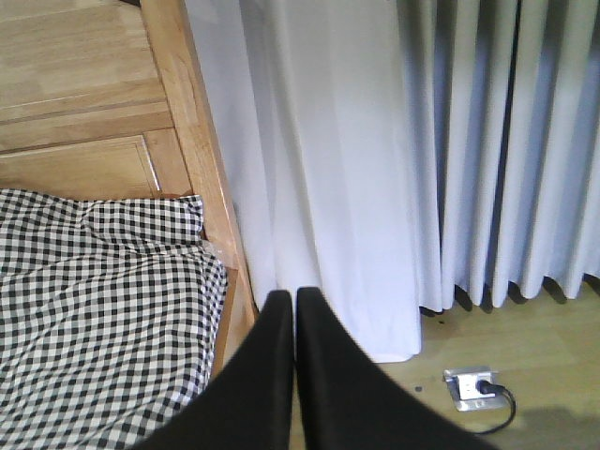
From where the picture was taken, the point at (246,256) is about 110 centimeters away.
Going straight from the point at (246,256) to the point at (547,247) covers 83 centimeters.
The scene depth at the point at (313,196) is 100 centimeters.
